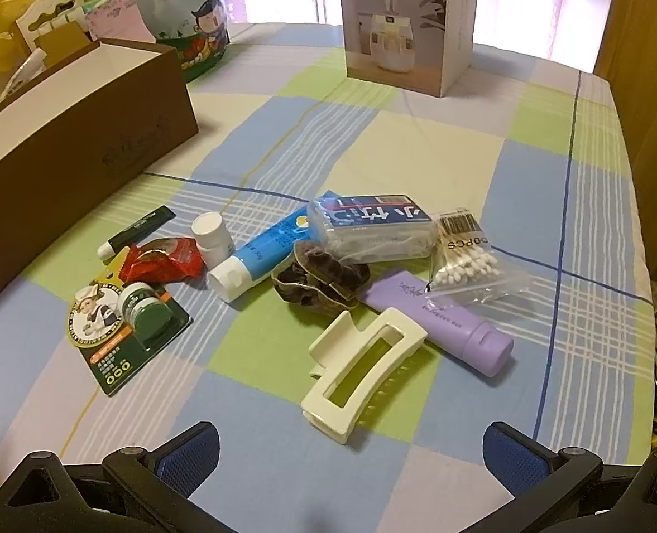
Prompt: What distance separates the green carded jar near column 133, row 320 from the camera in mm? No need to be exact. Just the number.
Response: 285

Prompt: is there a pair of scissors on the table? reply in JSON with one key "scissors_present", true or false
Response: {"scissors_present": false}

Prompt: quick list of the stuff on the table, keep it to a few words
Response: hair clip, scrunchie, tubes, small white bottle, cotton swabs, red packet, green carded pack, clear plastic pack, boxes

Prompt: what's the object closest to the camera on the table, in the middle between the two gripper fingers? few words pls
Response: cream claw hair clip

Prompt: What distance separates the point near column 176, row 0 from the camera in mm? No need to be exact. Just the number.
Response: 490

